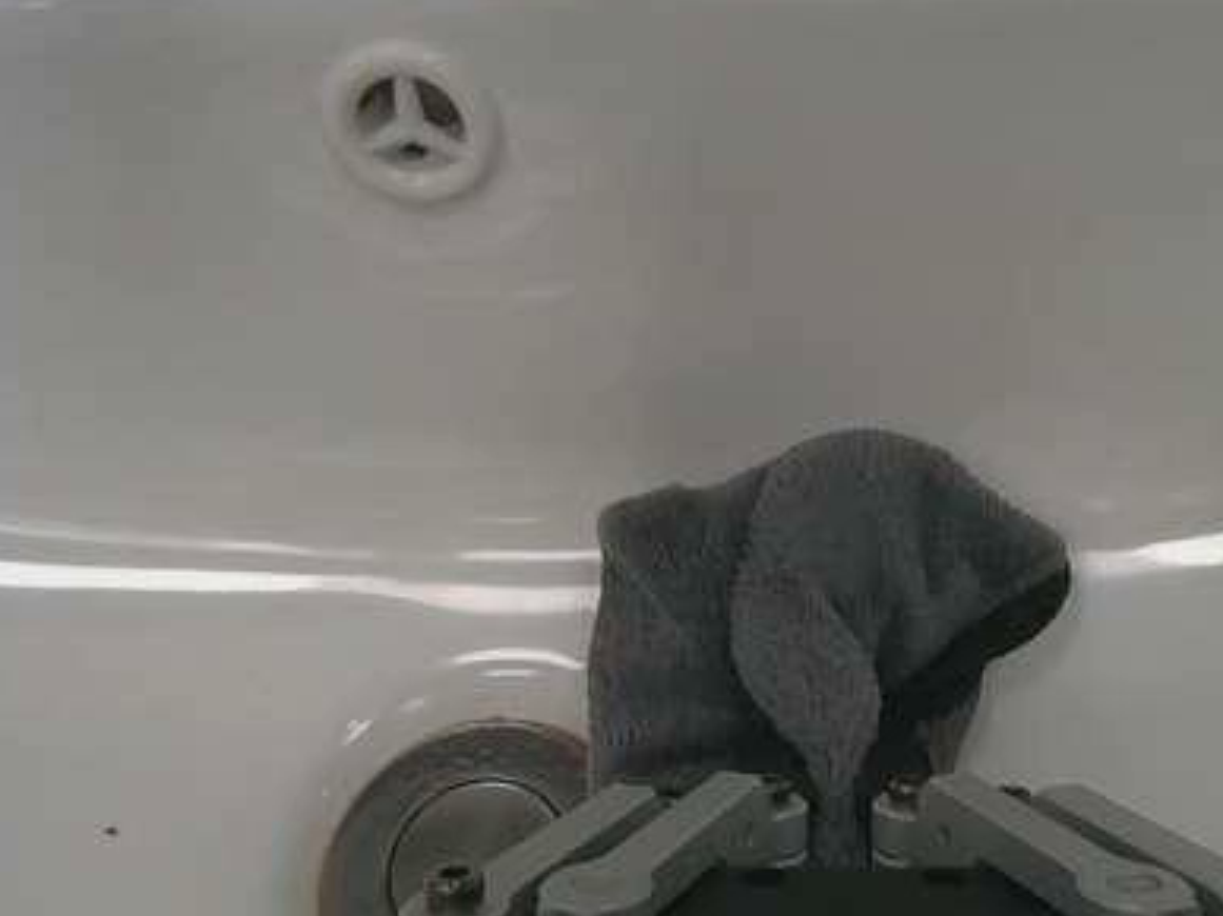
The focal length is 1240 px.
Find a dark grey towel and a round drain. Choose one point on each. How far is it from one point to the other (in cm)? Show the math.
Dark grey towel: pixel (801, 623), depth ≈ 18.7 cm
Round drain: pixel (472, 791), depth ≈ 23.7 cm
Offset in the image plane ≈ 7.3 cm
Depth offset = 23.7 − 18.7 = 5.0 cm
Straight-line distance = √(offset in the image plane² + depth offset²) = √(7.3² + 5.0²) = 8.8 cm
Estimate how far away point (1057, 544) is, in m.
0.221
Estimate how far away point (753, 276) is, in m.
0.220
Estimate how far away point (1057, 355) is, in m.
0.226
